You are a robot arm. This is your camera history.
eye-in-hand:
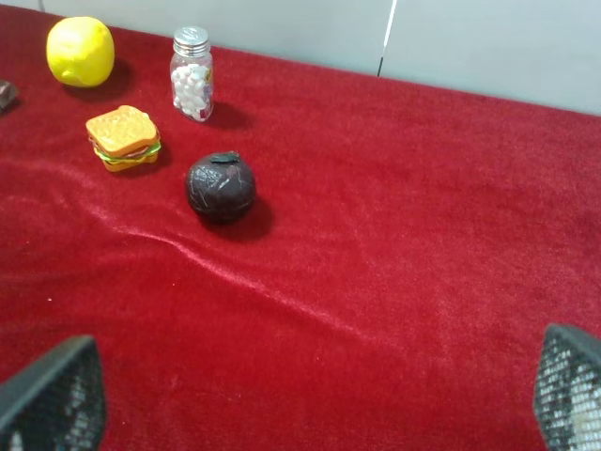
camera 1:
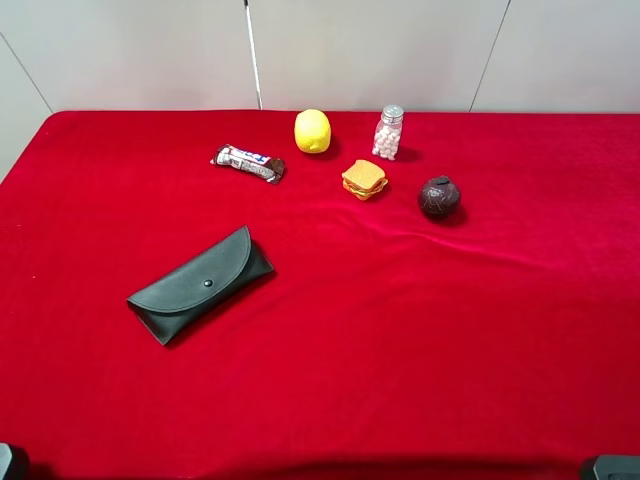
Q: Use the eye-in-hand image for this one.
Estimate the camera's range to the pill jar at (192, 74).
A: 21.0 in
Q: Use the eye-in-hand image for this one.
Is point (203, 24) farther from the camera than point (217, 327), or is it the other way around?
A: point (203, 24)
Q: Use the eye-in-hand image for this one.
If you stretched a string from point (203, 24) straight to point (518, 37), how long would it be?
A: 14.0 in
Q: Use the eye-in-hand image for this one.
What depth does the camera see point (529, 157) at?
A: 22.7 in
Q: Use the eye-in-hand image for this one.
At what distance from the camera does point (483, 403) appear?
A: 15.7 in
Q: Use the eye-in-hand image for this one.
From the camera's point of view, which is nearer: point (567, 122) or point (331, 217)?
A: point (331, 217)
